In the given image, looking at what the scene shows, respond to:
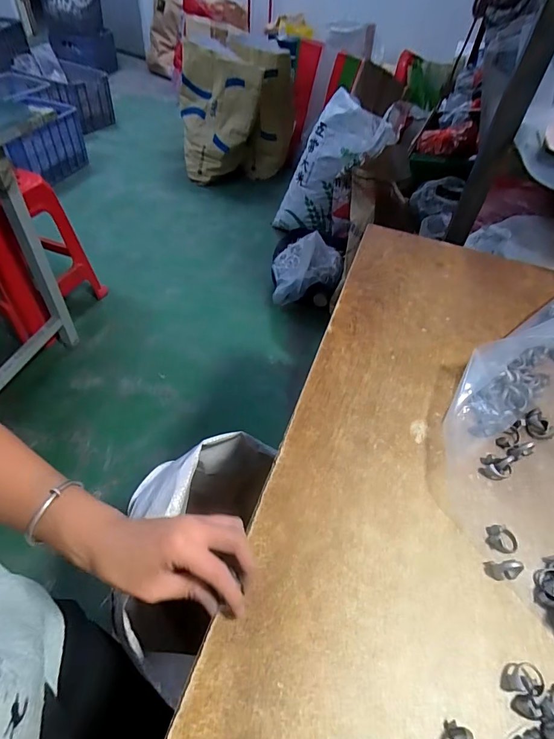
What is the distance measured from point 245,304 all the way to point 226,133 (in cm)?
112.6

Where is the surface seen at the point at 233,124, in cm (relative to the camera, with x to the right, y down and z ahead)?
(-22.8, -127.3, 206.0)

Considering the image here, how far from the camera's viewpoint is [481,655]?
0.30 metres

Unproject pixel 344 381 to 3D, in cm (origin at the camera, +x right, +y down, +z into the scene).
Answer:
(8.1, 1.5, 47.4)

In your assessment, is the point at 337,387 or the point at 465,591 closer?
the point at 465,591

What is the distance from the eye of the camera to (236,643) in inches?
11.76

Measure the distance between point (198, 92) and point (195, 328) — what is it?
1333 millimetres

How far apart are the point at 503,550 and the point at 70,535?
1.214 feet

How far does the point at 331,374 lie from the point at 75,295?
151.7 cm

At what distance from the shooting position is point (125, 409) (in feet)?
4.43

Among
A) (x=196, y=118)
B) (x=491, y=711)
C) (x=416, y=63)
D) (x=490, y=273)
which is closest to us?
(x=491, y=711)

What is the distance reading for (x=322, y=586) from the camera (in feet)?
1.08

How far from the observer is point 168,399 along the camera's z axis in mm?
1365

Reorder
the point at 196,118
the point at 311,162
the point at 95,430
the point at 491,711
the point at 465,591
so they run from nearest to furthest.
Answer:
the point at 491,711, the point at 465,591, the point at 95,430, the point at 311,162, the point at 196,118

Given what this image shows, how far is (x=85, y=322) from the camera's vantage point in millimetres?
1565

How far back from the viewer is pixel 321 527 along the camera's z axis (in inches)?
14.16

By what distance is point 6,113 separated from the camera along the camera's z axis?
906 millimetres

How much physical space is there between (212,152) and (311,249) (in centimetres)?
119.3

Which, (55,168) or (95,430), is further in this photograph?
(55,168)

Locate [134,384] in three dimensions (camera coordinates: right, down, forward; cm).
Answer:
(-49.8, 5.4, 138.2)

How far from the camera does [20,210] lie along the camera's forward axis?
108.6 centimetres

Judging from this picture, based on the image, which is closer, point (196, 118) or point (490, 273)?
point (490, 273)

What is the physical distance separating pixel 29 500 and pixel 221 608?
0.597 feet
